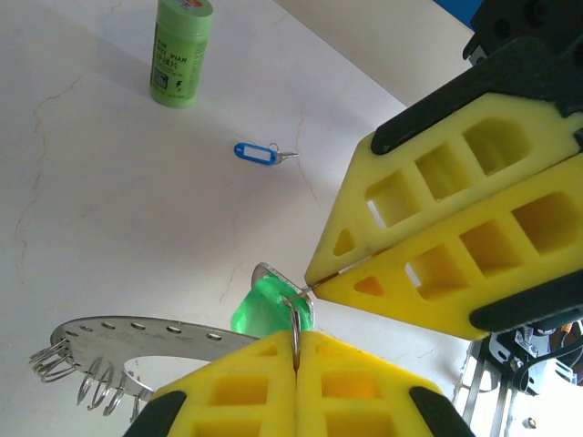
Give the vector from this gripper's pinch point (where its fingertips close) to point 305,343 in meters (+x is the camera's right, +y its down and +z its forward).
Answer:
(0.002, -0.006, -0.011)

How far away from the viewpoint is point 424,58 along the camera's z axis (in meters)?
0.63

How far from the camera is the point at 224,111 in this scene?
42.4cm

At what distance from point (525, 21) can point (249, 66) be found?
1.475 ft

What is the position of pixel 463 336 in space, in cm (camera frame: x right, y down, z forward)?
(3.8, 2.6, 7.8)

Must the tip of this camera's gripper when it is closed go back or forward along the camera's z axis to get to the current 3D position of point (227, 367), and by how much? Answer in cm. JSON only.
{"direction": "back", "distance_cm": 2.0}

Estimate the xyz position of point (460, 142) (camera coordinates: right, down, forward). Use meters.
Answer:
(0.036, -0.016, 0.076)

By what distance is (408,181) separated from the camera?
7.9 centimetres

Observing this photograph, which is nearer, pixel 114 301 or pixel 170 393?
pixel 170 393

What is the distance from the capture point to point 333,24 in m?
0.69

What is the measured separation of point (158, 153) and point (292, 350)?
318 mm

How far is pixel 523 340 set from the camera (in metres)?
0.39

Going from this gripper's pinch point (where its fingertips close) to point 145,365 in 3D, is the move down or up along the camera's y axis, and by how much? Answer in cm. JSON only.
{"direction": "down", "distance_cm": 6.7}

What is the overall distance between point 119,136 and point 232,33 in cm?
27.8

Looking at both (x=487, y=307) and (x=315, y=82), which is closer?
(x=487, y=307)

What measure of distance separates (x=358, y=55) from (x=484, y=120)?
689mm

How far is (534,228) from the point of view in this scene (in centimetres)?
7.6

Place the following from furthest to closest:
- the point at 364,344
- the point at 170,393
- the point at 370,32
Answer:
the point at 370,32 > the point at 364,344 > the point at 170,393

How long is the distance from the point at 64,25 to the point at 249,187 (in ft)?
0.94

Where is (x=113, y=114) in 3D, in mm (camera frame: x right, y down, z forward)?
(-180, -105, 358)

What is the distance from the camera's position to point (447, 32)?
0.59 meters

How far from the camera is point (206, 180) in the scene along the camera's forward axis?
35.7 centimetres

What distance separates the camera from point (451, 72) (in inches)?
24.37

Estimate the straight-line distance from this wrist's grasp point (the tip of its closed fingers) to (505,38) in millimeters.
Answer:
106

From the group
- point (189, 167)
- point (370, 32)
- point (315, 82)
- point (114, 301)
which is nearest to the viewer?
point (114, 301)

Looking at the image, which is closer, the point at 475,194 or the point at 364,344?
the point at 475,194

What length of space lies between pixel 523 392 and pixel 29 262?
1.505 feet
